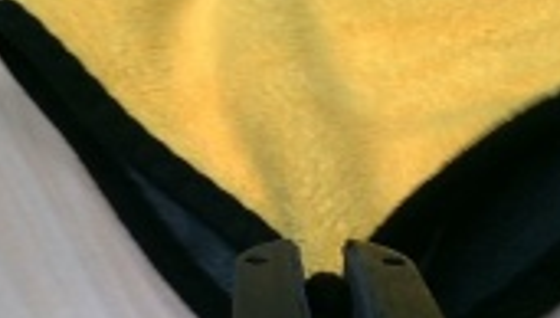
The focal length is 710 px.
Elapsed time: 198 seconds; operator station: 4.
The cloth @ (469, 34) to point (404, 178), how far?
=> Roughly 5 cm.
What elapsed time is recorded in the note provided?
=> The recorded elapsed time is 198 seconds.
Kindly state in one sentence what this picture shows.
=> The picture shows a close view of a soft yellow fabric item with black borders, with two dark gripper jaws at the bottom of the frame.
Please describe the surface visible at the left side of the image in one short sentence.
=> It is a pale, smooth surface with a faint streaked, wood-like appearance.
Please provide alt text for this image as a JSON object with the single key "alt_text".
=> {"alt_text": "Close-up of a gripper's two dark jaws at a yellow fabric item with black edging."}
